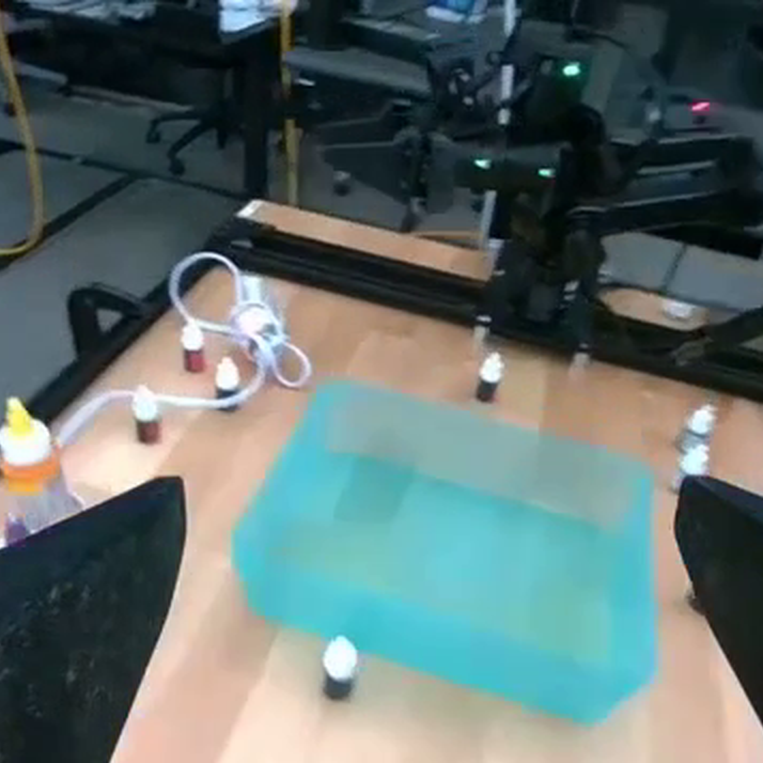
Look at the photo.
Could you work out how far sideways the hand has to go to line up with the teal tray at (445,543)? I need it in millimetres. Tell me briefly. Roughly 41mm to the right.
In the robot's wrist image, does the tool tip move up or down to aim at the teal tray at (445,543)? Tell me briefly. Move the hand down.
Is the orange bottle at (26,462) leftward or rightward of the gripper? Tell me briefly. Left, that's it.
Tell me whether the jaws would still fall short of the teal tray at (445,543) once pushed 200mm along their axis. Write 1 for yes and 0 for no. 1
